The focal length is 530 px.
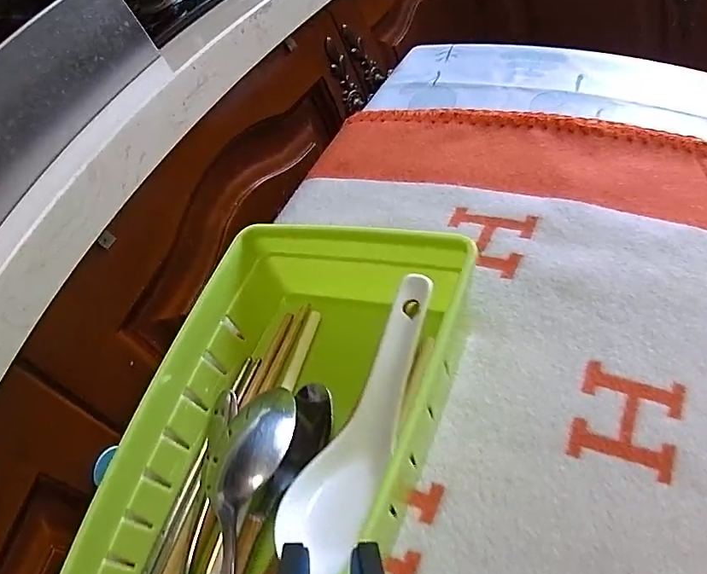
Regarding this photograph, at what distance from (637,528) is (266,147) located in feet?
1.273

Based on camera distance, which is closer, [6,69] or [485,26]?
[6,69]

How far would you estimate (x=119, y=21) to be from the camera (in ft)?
1.060

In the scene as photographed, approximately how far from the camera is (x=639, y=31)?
0.650 m

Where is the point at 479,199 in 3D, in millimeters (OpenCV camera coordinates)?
(70, -51, 286)

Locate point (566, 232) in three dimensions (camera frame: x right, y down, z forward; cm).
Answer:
(10.8, -3.3, 25.4)

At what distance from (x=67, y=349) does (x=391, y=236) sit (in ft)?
0.701

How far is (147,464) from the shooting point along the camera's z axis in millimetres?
203

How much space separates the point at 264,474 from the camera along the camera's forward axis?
7.55 inches

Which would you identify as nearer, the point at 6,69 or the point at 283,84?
the point at 6,69

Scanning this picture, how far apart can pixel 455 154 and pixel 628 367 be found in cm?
17.3

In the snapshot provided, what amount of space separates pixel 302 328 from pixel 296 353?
0.017 meters

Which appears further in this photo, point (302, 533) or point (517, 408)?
point (517, 408)

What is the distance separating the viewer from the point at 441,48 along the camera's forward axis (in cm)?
44.0

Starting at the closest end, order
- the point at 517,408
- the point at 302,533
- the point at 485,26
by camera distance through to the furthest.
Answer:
the point at 302,533 → the point at 517,408 → the point at 485,26

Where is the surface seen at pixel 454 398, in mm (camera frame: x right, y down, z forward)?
(43, 46, 214)

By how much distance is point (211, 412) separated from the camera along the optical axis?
0.237 meters

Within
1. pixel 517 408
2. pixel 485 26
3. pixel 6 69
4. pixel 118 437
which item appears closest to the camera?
pixel 517 408

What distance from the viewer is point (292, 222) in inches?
12.77

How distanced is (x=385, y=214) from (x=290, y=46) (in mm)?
220

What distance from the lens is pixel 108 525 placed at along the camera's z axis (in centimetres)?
18.3

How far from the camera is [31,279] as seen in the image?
246mm

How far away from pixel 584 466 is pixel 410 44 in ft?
1.857
